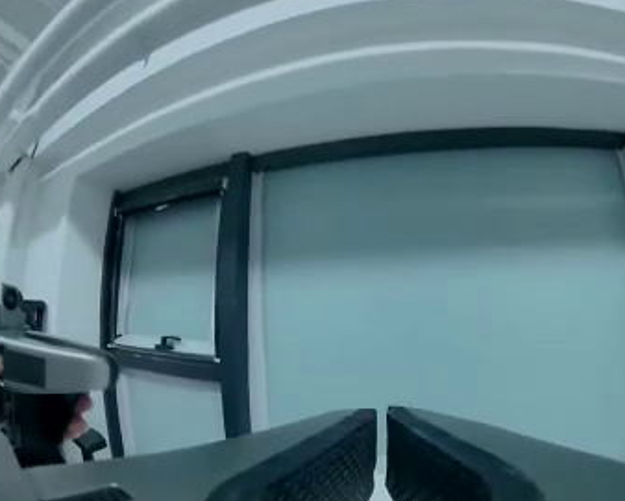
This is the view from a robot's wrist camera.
Question: What's the depth of the surface at (588, 219) in this frame?
(A) 246.7 centimetres (B) 40.1 centimetres (C) 73.4 centimetres (D) 134.6 centimetres
Answer: (C) 73.4 centimetres

Question: what's the real distance the surface at (355, 324) to the surface at (346, 26)
(A) 199.6 centimetres (B) 106.3 centimetres (C) 56.6 centimetres (D) 375.0 centimetres
Answer: (B) 106.3 centimetres

Question: Guess how far the surface at (355, 324) is from the lens.
(A) 59.9 centimetres (B) 175.7 centimetres (C) 102.6 centimetres
Answer: (C) 102.6 centimetres

